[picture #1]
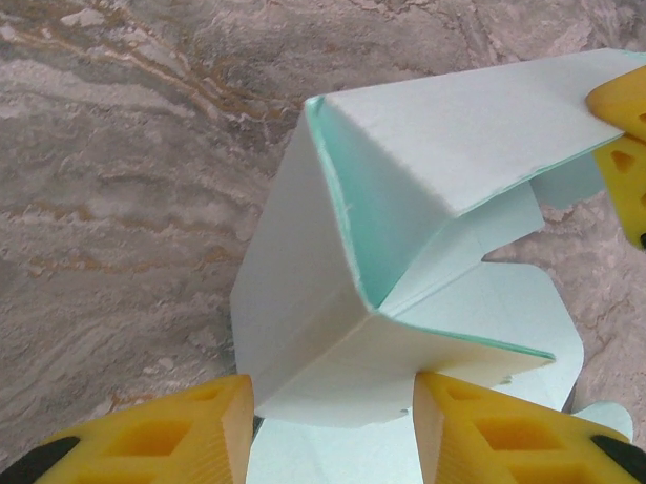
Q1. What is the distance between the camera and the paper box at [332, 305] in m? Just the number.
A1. 0.078

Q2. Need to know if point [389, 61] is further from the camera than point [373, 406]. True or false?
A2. True

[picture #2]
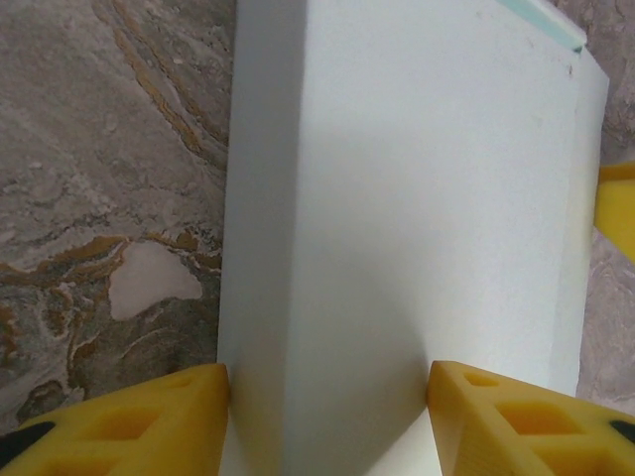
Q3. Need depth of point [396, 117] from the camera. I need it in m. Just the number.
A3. 0.081

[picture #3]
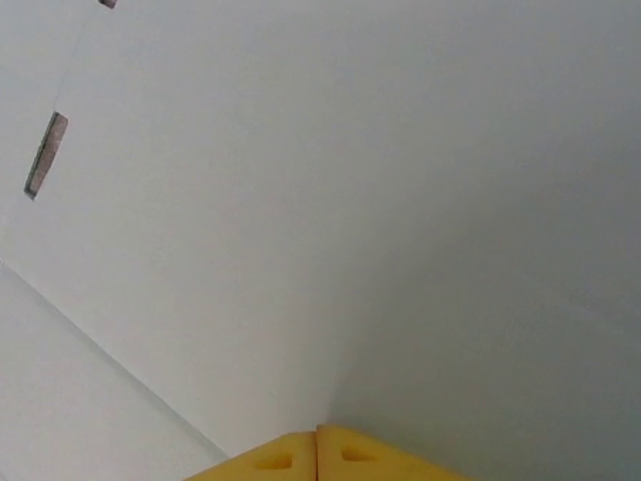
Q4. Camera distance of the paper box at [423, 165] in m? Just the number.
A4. 0.090

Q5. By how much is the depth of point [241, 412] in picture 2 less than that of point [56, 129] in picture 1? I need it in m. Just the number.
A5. 0.072

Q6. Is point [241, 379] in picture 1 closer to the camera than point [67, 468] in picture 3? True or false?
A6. True

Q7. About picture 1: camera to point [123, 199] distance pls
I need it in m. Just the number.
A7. 0.161

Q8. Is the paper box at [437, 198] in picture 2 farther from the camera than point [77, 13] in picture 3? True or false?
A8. False

